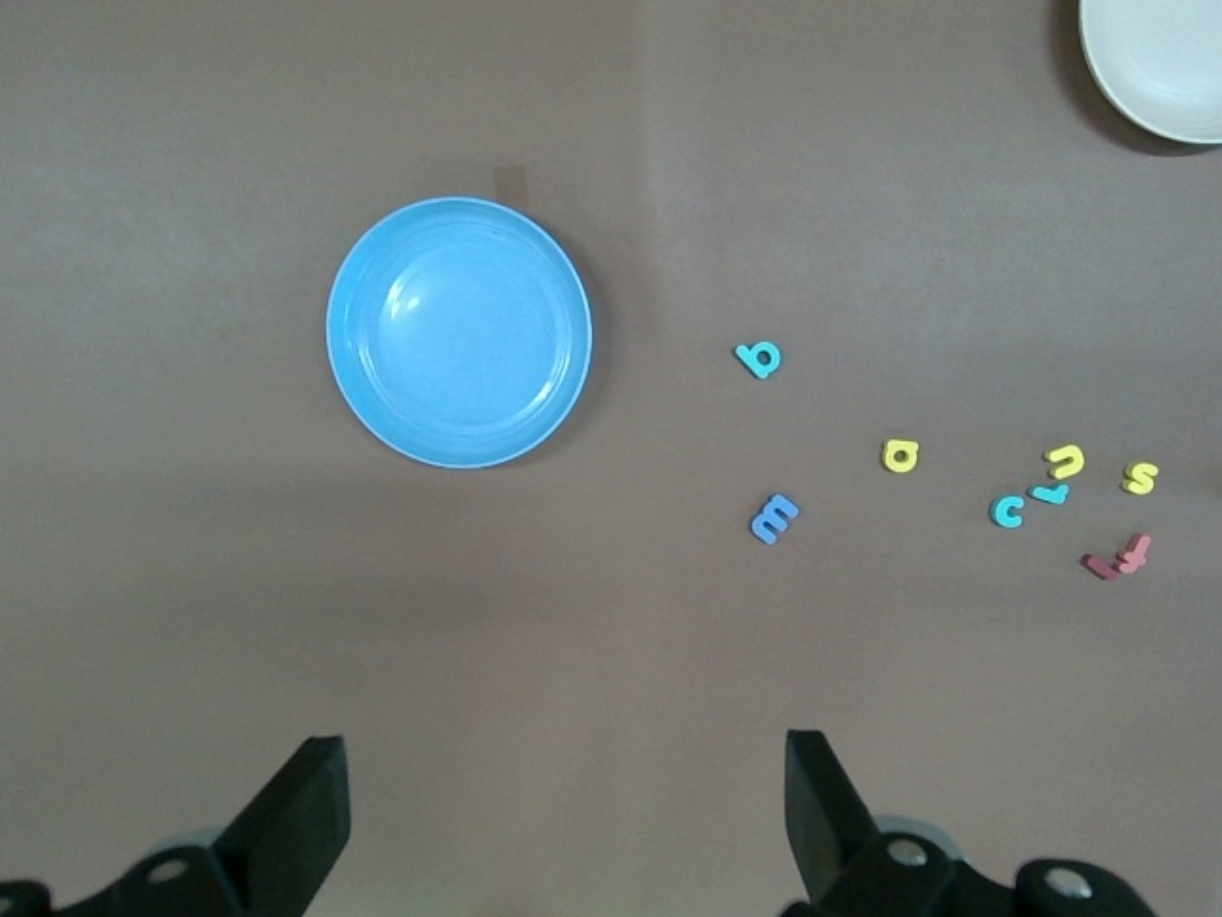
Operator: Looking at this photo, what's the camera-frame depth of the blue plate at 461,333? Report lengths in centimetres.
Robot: Maybe 56.6 cm.
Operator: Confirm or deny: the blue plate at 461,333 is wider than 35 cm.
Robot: No
